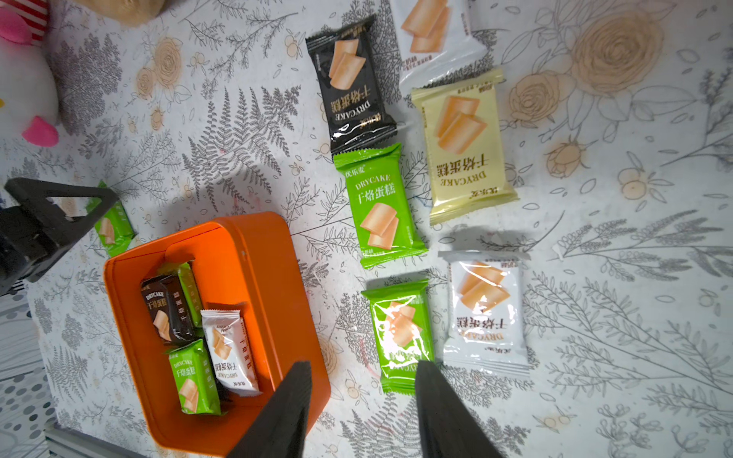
### lateral delta fingertips to the storage box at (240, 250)
(in inches)
3.5 inches left

### How far ahead of your fingertips is the storage box, counting only the way the gripper faces (inches)?
roughly 3.7 inches

